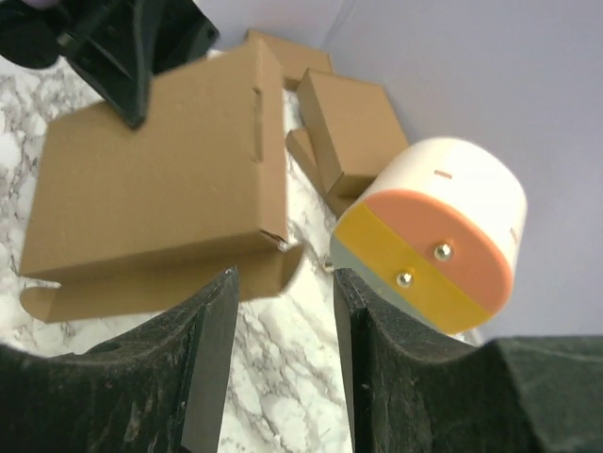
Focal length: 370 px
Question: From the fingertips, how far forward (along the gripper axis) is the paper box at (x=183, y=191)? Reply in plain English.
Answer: Counting only the direction the gripper points, the paper box at (x=183, y=191) is ahead of the jaw tips by 78 millimeters.

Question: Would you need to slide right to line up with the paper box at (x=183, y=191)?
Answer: nope

